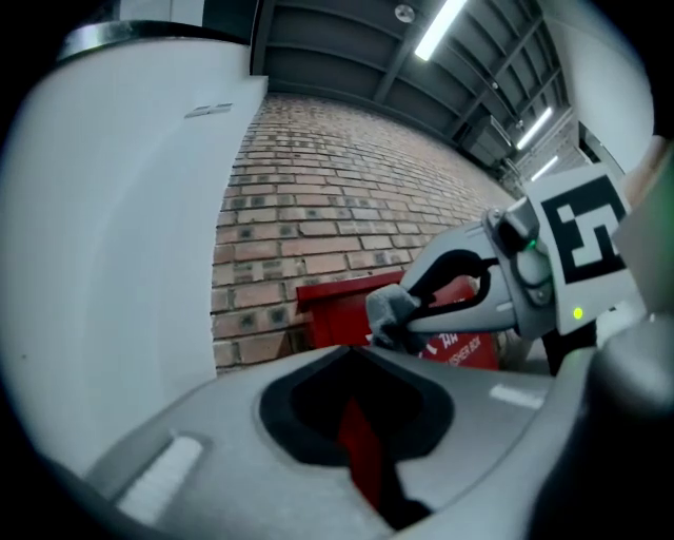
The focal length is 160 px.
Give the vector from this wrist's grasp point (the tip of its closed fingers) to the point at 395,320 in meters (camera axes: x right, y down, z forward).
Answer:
(0.036, -0.010, 0.016)

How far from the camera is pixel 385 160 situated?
0.817m

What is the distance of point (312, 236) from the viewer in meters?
0.456

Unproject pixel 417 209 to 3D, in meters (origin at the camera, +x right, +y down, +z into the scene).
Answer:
(0.355, -0.279, 0.688)

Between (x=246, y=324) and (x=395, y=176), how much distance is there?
908 mm

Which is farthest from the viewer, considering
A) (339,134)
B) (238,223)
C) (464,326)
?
(339,134)

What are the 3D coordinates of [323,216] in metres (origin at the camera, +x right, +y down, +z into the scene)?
(-0.060, -0.166, 0.497)

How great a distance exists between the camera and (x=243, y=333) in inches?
11.92

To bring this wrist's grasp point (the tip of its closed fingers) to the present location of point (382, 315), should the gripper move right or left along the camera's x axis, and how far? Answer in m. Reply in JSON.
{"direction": "right", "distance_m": 0.026}

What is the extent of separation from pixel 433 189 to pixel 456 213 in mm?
208

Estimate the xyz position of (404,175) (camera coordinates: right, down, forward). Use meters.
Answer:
(0.358, -0.531, 0.804)

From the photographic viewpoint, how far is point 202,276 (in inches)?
11.39

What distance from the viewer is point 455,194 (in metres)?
0.964

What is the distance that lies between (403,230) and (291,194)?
1.427 feet

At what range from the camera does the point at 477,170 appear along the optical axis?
196.1 centimetres

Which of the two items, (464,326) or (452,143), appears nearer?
(464,326)

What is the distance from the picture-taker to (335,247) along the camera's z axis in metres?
0.463

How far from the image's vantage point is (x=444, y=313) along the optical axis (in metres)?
0.115

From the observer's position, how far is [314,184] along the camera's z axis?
21.72 inches

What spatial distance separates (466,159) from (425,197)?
8.061 ft

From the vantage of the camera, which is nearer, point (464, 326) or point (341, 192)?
point (464, 326)

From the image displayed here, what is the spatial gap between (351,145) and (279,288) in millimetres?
896

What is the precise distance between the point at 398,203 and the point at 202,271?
0.736 m

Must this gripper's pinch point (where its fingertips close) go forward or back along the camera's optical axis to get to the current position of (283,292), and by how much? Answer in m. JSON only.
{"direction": "forward", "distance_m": 0.259}

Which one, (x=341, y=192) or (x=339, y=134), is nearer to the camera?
(x=341, y=192)

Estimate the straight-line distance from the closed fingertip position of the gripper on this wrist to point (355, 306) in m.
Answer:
0.085

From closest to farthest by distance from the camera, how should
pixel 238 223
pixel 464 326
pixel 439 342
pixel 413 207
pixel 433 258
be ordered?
pixel 464 326 → pixel 433 258 → pixel 439 342 → pixel 238 223 → pixel 413 207
